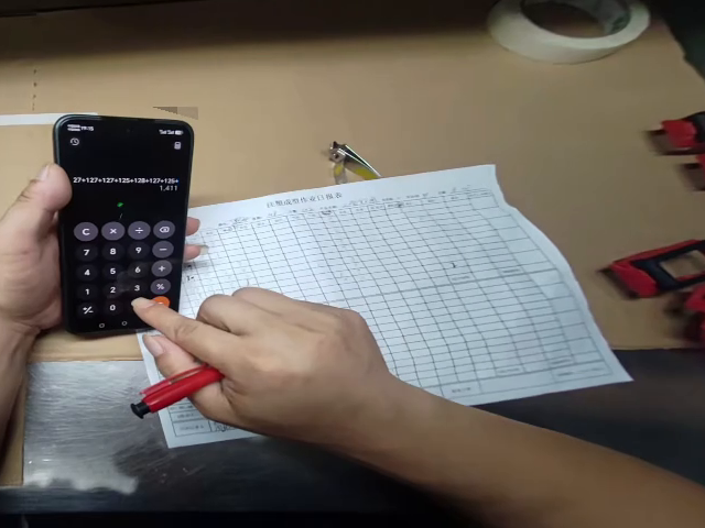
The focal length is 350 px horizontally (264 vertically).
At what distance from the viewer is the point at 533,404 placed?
0.335 metres

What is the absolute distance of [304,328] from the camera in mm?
172

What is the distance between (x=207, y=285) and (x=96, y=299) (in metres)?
0.086

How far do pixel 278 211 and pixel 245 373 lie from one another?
6.96 inches

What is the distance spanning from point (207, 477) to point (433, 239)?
0.268 metres

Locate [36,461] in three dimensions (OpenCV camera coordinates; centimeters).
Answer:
(-16.5, 16.9, 15.4)

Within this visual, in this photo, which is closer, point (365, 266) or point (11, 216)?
point (11, 216)

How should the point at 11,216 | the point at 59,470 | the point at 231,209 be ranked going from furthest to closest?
the point at 231,209 → the point at 59,470 → the point at 11,216

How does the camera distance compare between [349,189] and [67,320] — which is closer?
[67,320]

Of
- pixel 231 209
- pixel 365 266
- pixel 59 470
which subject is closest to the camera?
pixel 59 470

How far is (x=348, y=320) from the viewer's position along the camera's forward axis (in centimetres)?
19.5

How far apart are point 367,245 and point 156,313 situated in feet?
0.581

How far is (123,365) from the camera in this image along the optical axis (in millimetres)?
203

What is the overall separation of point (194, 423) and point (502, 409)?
7.86 inches

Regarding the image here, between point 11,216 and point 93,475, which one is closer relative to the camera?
point 11,216

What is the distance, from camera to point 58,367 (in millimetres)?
179

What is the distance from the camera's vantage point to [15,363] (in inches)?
5.37

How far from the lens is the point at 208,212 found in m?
0.267

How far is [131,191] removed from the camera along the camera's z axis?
17.4cm

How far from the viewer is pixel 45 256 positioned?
0.427ft

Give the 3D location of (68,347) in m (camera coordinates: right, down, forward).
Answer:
(-0.161, 0.075, 0.184)

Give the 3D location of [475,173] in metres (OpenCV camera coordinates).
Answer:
(0.077, -0.089, 0.381)

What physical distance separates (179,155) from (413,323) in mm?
209
